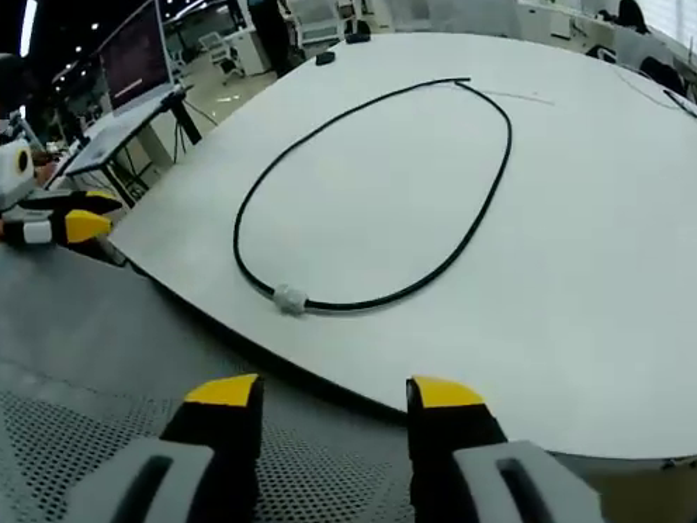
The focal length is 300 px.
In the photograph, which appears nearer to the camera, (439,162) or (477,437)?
(477,437)

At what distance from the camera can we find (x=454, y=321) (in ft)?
0.76

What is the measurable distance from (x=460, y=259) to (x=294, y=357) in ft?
0.57

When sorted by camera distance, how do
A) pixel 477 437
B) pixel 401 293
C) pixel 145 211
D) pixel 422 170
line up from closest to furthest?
pixel 477 437, pixel 401 293, pixel 422 170, pixel 145 211

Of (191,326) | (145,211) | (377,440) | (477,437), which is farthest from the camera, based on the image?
(145,211)

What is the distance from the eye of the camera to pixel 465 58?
1.962ft

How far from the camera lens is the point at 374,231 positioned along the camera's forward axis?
0.31 meters

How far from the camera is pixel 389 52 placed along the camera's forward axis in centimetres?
71.3

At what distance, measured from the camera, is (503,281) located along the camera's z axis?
242 millimetres

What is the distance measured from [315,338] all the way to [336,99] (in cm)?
50.0

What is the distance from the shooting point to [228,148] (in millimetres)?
524

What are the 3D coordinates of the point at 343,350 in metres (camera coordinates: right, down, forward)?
(-0.004, 0.074, 0.240)

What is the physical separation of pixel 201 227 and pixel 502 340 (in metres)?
0.39

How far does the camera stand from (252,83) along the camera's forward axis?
3312 millimetres

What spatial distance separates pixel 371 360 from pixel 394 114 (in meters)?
0.40

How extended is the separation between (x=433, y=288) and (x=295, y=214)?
18.8 centimetres

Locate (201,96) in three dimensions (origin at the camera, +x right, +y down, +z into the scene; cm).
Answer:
(-224.8, -253.1, 364.9)

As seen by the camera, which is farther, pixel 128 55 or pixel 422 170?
pixel 128 55

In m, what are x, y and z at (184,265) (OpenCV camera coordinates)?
(-0.214, 0.006, 0.347)

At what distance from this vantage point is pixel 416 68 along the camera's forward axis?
0.59 m

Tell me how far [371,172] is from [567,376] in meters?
0.32

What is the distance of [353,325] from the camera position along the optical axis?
9.92 inches

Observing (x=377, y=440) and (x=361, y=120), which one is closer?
(x=377, y=440)
